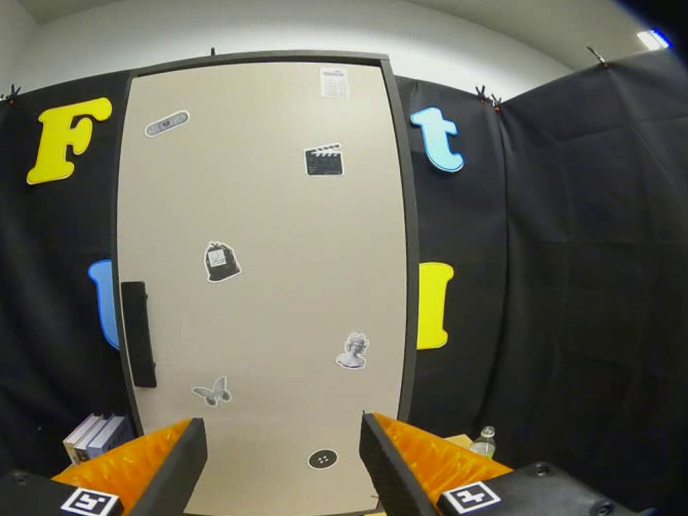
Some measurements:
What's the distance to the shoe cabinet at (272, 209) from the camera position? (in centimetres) 37.2 cm or so.
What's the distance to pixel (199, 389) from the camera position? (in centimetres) 35.3 cm or so.
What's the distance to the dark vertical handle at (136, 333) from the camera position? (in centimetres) 33.3 cm or so.
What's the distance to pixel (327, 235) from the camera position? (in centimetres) 38.0 cm or so.
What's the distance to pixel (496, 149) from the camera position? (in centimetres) 115.7 cm or so.
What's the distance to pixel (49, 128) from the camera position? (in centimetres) 65.6 cm or so.
